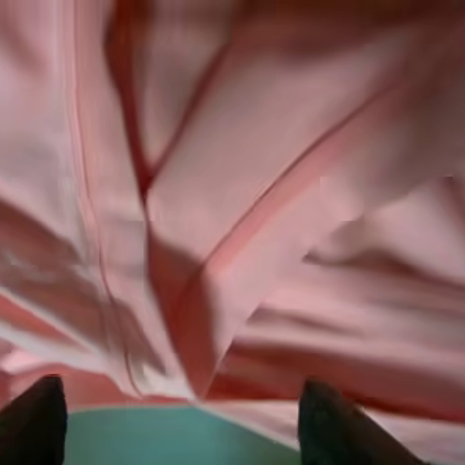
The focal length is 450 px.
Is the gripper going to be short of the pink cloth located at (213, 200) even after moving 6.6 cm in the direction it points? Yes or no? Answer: no
